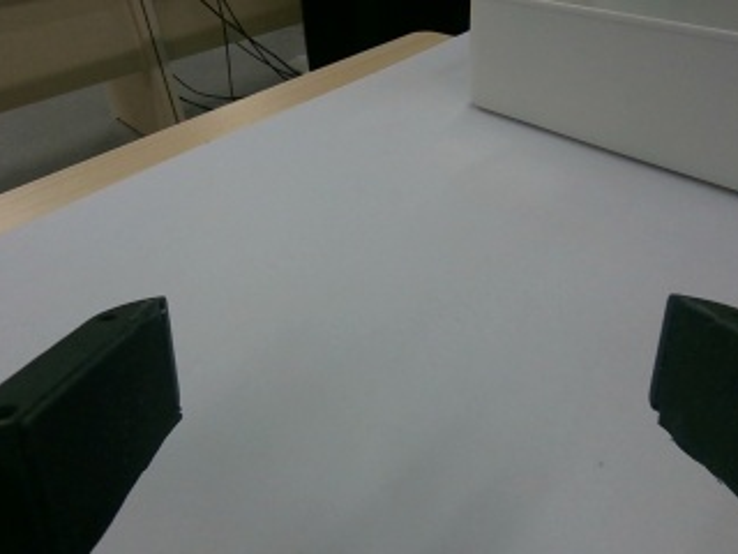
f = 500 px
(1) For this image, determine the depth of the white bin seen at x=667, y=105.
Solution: Depth: 12.7 in.
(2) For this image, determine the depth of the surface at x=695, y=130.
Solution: Depth: 12.5 in.
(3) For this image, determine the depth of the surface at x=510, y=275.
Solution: Depth: 11.0 in.
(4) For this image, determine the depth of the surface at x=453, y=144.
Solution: Depth: 15.6 in.
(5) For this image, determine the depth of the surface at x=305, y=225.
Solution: Depth: 12.7 in.
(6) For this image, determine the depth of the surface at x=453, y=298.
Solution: Depth: 10.5 in.
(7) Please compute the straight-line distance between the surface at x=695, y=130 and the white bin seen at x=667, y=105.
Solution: The distance is about 0.9 in.
